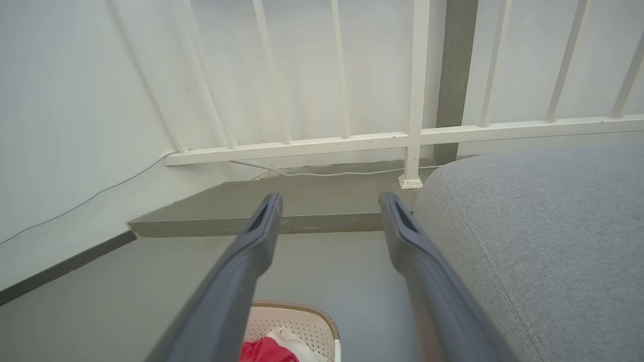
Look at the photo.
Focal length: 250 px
What's the camera depth reading for point (577, 289)? [centimeters] Just the number.
=> 20.2
Check whether the distance from the camera to point (97, 219) exceeds 200 cm.
=> Nope.
Please identify which of point (229, 171) and point (366, 82) is nearest the camera.
=> point (366, 82)
Given point (592, 273) and point (291, 317), return the one farther from the camera.
=> point (291, 317)
